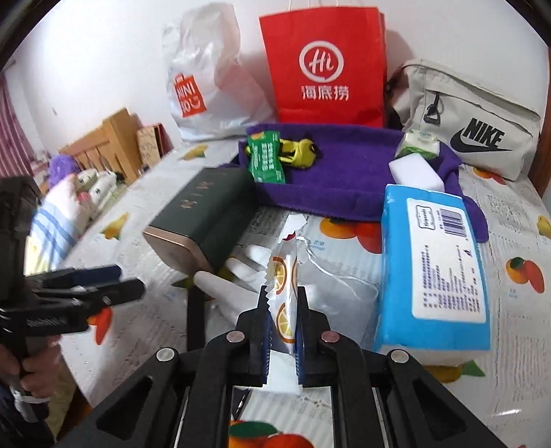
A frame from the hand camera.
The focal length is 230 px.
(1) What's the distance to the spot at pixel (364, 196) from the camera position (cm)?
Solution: It's roughly 22.8 cm from the lens.
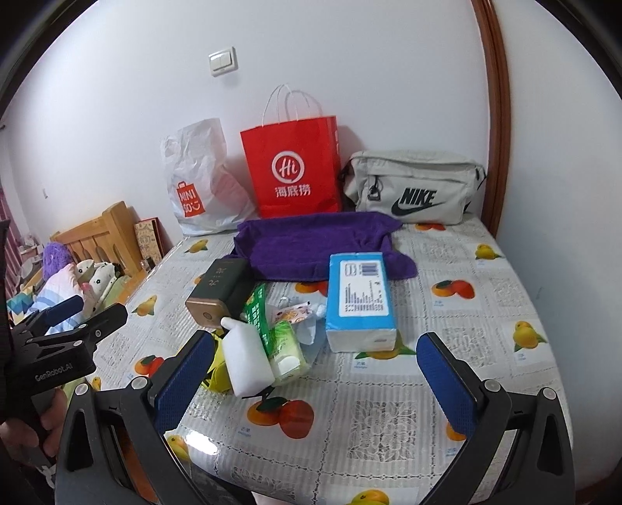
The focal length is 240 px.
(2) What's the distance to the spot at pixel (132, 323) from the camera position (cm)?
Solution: It's roughly 39.6 cm from the lens.
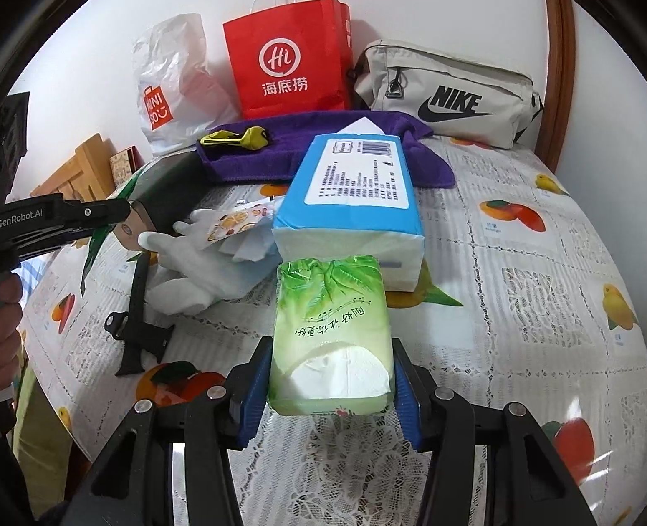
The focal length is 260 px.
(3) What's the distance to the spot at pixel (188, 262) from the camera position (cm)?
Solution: It's roughly 17.6 cm from the lens.
